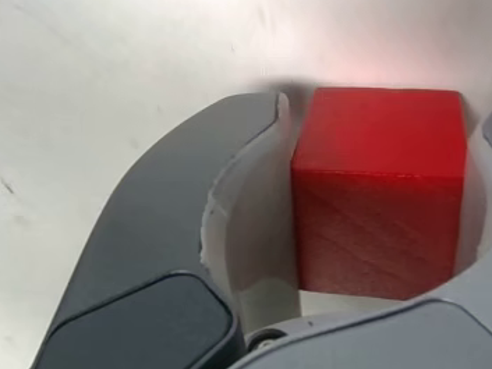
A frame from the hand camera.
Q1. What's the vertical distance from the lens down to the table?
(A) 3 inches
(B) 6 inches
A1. (B)

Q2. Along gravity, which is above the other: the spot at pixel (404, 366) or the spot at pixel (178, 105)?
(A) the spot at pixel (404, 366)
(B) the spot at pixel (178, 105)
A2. (A)

